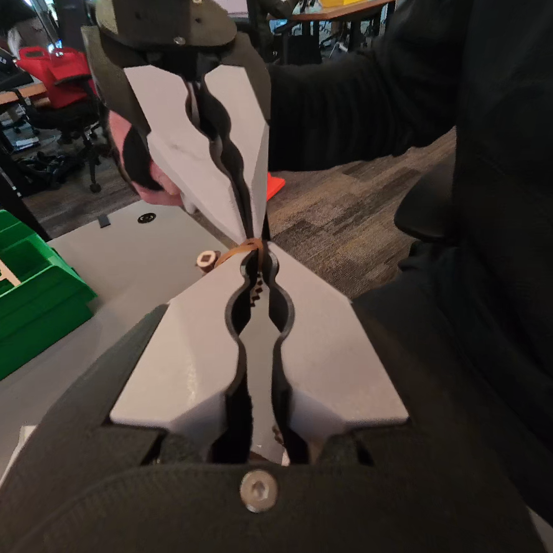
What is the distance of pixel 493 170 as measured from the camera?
0.256 meters

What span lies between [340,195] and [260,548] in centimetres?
187.1

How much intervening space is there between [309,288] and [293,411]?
4.2cm

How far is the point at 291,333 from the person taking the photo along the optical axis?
84 millimetres

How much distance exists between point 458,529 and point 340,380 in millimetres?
31

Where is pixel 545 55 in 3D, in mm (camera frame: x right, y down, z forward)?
(166, -137, 200)

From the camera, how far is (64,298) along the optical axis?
1.191 ft

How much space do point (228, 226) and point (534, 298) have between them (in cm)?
23.3

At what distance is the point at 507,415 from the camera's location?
0.283m

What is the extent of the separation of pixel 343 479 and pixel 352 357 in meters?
0.031

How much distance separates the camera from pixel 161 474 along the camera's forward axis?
5.0 centimetres

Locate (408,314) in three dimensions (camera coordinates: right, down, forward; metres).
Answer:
(0.154, 0.044, 0.371)

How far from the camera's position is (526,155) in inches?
9.04

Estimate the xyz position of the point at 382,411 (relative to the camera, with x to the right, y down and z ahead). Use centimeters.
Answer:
(2.2, 2.8, 6.6)

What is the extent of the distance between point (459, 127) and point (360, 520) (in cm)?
31.7

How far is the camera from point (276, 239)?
1.576 meters

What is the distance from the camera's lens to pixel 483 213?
270 mm

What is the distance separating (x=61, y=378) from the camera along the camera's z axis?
1.137 ft
